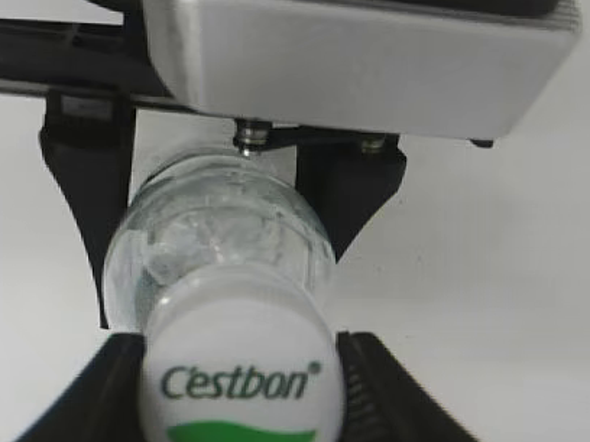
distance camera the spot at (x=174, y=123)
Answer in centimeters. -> 26.7 centimeters.
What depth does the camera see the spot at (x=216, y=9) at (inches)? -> Around 4.5 inches.
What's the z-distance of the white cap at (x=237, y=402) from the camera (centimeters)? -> It's roughly 10.4 centimeters from the lens.
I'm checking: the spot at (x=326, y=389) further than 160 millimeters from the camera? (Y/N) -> N
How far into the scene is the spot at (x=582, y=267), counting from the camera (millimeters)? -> That's 302 millimeters.
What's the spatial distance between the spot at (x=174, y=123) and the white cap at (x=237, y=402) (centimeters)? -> It's about 17.9 centimeters.
